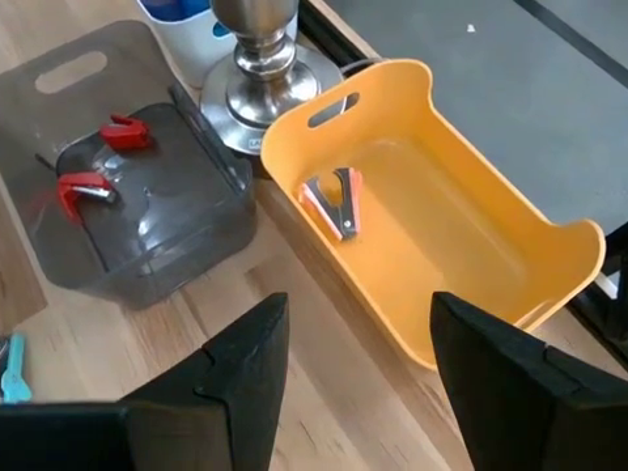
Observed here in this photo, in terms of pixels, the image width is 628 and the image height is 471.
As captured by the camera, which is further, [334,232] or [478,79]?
[478,79]

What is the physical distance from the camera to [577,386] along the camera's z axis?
59mm

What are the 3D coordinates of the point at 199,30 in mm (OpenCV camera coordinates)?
(-94, -168, 350)

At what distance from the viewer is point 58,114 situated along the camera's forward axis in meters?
0.361

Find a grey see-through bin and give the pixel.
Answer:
(123,183)

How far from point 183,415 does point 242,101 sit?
12.90 inches

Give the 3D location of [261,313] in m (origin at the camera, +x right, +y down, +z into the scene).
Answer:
(-0.011, 0.017, 0.092)

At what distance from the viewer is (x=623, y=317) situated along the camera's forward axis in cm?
27.4

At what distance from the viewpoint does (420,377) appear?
29.4 centimetres

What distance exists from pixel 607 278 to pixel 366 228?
183 millimetres

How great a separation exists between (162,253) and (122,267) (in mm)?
25

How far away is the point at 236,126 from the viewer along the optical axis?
0.346 m

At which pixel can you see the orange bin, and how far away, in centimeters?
(449,224), 33.5 centimeters

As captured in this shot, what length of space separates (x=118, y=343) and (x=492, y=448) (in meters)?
0.300

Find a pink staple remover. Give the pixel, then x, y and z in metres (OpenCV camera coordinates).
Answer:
(348, 219), at (0.027, -0.013, 0.329)

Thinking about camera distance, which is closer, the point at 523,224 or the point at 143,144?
the point at 523,224

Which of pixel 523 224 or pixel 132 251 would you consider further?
pixel 132 251

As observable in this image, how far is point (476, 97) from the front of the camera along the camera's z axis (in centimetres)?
144.7

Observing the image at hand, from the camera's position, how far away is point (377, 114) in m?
0.339

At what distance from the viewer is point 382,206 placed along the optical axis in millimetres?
345
